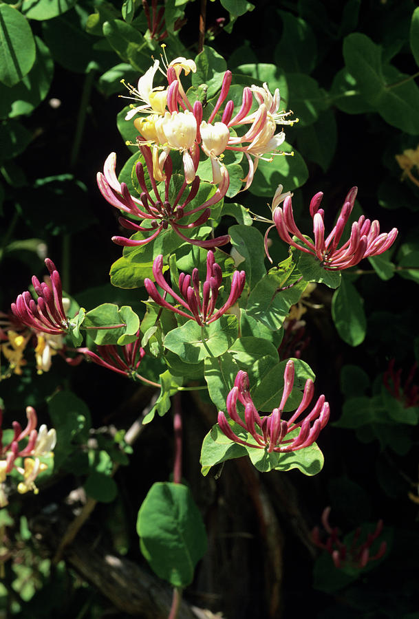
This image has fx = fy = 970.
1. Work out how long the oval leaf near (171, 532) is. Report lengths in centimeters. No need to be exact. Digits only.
6
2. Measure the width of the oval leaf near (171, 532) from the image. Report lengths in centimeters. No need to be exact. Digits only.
4
